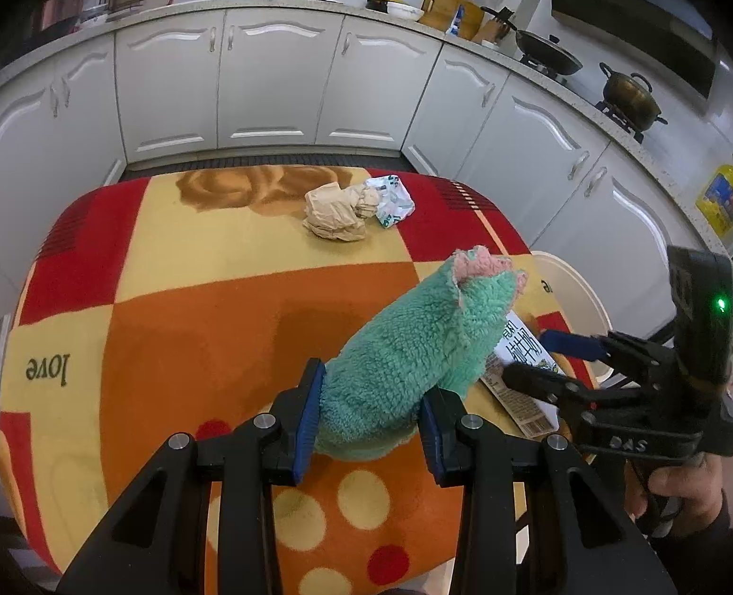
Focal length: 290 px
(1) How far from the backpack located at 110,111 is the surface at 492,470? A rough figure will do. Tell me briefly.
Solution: I don't see the backpack anywhere in the frame.
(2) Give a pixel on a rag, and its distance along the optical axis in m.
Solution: 418,339, 0.09 m
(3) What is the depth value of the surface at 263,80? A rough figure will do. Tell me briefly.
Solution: That's 0.87 m.
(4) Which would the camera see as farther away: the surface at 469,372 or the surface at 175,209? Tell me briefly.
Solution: The surface at 175,209 is more distant.
